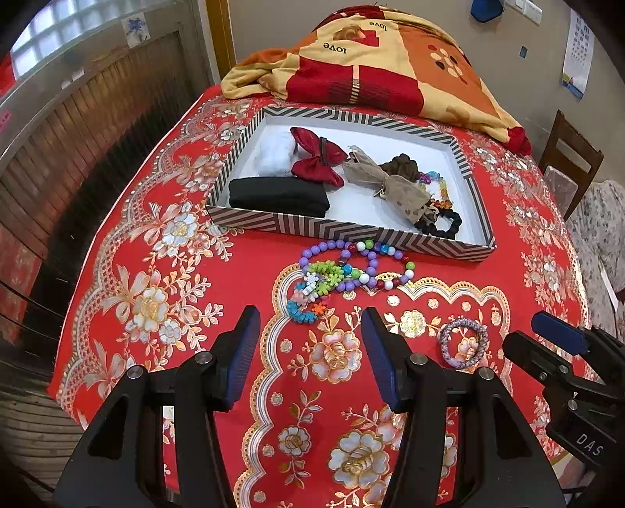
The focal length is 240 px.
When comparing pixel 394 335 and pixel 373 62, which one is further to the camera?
pixel 373 62

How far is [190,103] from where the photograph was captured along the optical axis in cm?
55.8

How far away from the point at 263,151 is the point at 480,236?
0.969 ft

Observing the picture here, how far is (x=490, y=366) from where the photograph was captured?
187 millimetres

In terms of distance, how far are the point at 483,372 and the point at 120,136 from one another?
63.6cm

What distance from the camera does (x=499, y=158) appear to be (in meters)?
0.37

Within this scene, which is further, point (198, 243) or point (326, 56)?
point (326, 56)

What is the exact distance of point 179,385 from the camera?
0.201 feet

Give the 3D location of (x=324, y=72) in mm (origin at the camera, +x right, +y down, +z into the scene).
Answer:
(33, -388, 401)

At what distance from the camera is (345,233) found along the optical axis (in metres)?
0.24

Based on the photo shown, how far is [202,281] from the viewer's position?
0.24 m

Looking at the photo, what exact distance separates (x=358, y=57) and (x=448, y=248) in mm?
470

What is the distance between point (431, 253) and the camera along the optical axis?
24.4 cm

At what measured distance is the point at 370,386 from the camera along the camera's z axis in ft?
0.62

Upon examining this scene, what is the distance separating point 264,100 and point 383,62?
27.8 cm

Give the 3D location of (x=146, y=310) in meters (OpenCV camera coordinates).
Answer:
(-0.180, 0.059, 0.218)

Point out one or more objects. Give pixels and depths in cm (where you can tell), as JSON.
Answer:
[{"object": "red floral tablecloth", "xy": [156, 281], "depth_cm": 23.4}, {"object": "lilac woven bracelet", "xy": [463, 348]}, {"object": "striped box", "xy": [344, 231], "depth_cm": 23.5}, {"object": "wooden chair", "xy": [570, 156]}, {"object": "black pouch", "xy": [277, 195], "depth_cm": 25.0}, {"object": "red bow", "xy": [316, 158], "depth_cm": 28.2}]

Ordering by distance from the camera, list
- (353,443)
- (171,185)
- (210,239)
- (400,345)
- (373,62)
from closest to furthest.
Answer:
1. (400,345)
2. (353,443)
3. (210,239)
4. (171,185)
5. (373,62)
